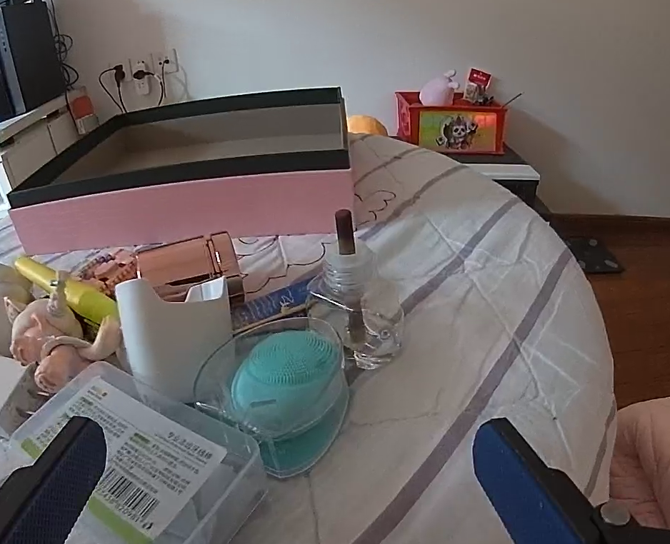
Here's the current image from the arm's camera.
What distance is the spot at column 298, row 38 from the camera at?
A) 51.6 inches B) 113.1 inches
A) 51.6 inches
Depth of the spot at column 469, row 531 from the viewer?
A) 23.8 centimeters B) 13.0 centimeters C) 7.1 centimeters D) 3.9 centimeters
B) 13.0 centimeters
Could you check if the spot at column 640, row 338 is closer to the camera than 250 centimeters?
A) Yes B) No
A) Yes
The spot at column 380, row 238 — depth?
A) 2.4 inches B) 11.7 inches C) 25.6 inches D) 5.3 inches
B) 11.7 inches
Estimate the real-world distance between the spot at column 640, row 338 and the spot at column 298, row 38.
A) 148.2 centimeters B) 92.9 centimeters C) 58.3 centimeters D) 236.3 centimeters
A) 148.2 centimeters
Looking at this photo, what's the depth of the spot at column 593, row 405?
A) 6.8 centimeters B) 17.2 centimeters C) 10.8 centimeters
B) 17.2 centimeters
